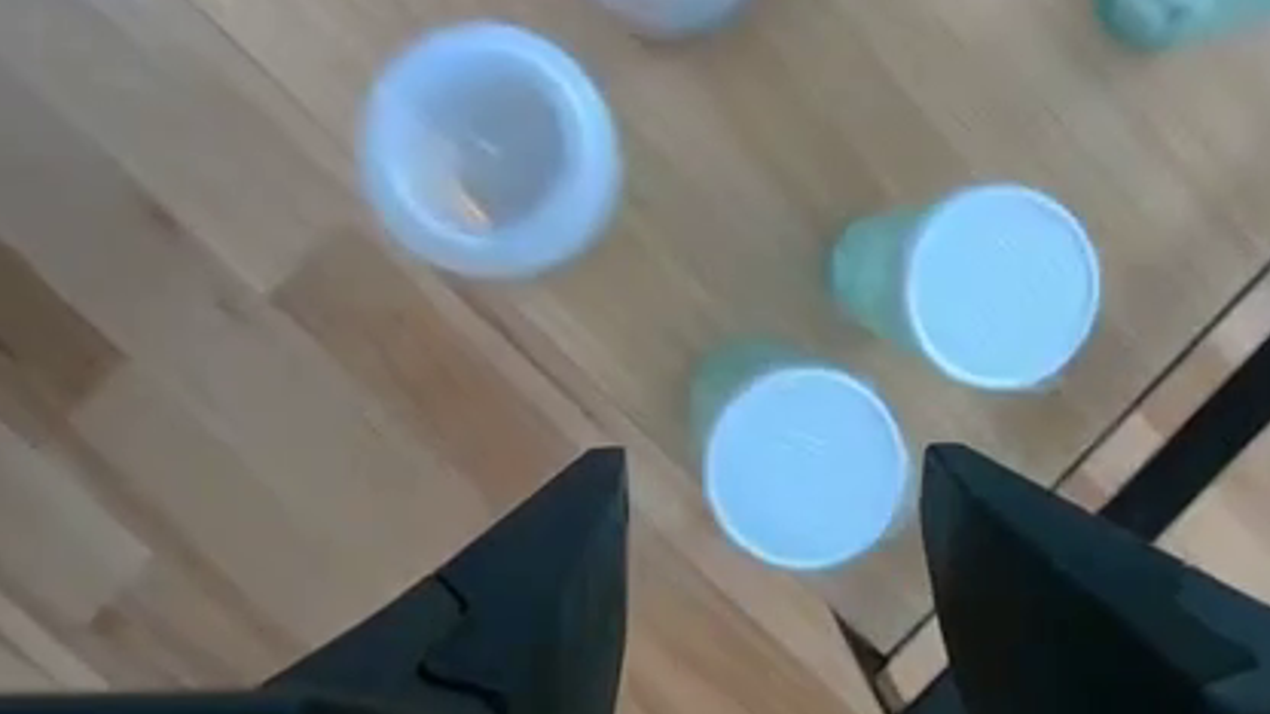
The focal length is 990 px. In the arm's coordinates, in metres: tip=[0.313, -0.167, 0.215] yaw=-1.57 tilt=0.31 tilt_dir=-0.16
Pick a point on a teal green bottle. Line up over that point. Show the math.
Teal green bottle: at (801, 465)
Spot straight below the gripper: (769, 450)
Offset right in the image: about 0.005 m
Offset up in the image: about -0.002 m
Image right, in the arm's axes = (cos(yaw), sin(yaw)) = (cos(-1.57), sin(-1.57)) = (0.001, -1.000)
Image up, in the arm's axes = (-sin(yaw), cos(yaw)) = (1.000, 0.001)
Move = offset right * image right + offset up * image up = 0.005 * (0.001, -1.000) + (-0.002) * (1.000, 0.001) = (-0.002, -0.005) m
Goal = tip + move = (0.313, -0.167) + (-0.002, -0.005) = (0.311, -0.172) m
Distance to move = sqrt((-0.002)^2 + (-0.005)^2) = 0.005 m
Lined up before the move (within 0.02 m)? 0.005 < 0.02, so yes
